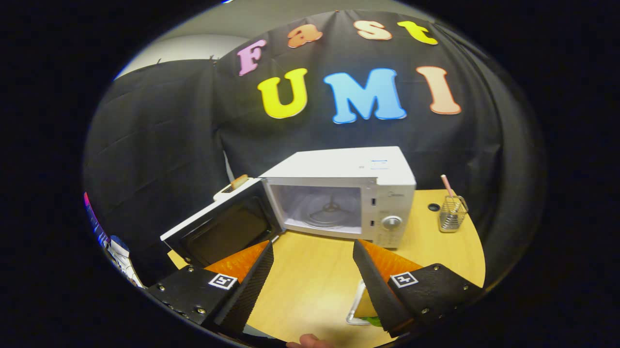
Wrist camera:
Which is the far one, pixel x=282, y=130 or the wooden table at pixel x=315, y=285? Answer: Pixel x=282, y=130
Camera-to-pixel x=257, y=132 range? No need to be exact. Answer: 90 cm
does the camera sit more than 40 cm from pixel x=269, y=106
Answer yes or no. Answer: Yes
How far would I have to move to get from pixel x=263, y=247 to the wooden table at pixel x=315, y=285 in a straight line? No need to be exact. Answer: 30 cm
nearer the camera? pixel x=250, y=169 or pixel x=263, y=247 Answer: Pixel x=263, y=247
